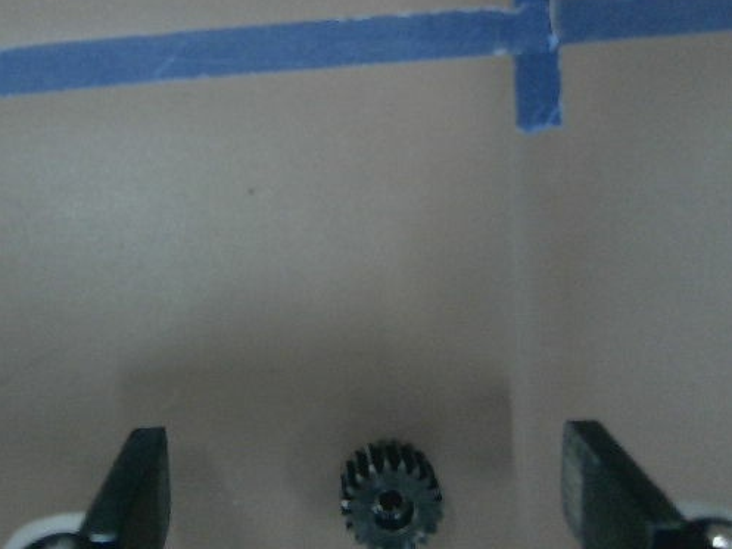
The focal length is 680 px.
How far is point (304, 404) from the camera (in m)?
0.154
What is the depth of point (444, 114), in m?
0.147
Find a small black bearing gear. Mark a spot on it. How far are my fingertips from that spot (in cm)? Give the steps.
Where the fingertips would meet: at (360, 443), depth: about 16.0 cm
Small black bearing gear: at (389, 498), depth: about 14.9 cm
Ahead = object depth - fingertip depth = 14.9 - 16.0 = -1.1 cm
Right of the fingertips: about 0.5 cm
Down from the fingertips: about 0.8 cm
Straight-line distance = sqrt(ahead^2 + right^2 + down^2) = sqrt((-1.1)^2 + 0.5^2 + 0.8^2) = 1.4 cm
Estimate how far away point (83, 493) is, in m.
0.155
